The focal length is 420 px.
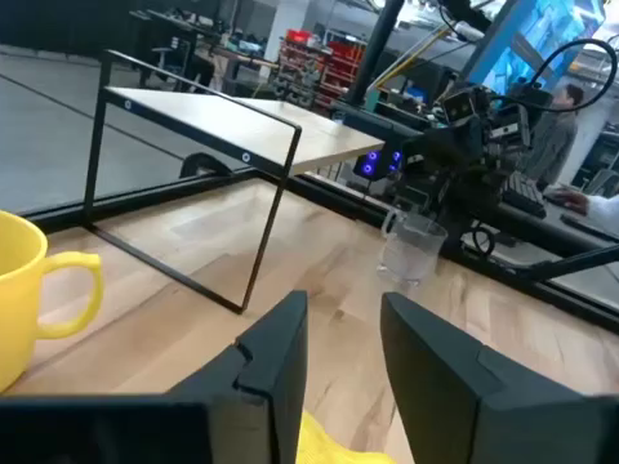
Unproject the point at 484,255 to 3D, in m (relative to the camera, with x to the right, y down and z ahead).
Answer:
(0.327, 0.045, 0.780)

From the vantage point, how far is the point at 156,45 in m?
4.396

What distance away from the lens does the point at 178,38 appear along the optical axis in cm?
429.1

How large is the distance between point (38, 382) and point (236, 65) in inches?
172.55

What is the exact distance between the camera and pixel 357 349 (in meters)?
0.429

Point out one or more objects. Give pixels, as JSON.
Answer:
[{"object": "glass cup", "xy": [410, 248]}]

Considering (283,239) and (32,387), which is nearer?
(32,387)

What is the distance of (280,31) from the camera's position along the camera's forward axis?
437.5cm

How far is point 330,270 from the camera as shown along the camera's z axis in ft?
1.832

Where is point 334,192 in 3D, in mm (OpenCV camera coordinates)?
(51, -80, 848)

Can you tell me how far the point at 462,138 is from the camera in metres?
0.613

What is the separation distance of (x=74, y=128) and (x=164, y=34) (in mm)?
1891

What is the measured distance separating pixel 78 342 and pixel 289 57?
170.66 inches

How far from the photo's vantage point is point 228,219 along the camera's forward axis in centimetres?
59.9

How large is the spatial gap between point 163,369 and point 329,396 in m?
0.139

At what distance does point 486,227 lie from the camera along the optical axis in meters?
0.790

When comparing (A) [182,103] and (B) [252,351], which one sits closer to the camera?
(B) [252,351]

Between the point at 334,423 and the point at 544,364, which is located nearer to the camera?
the point at 334,423
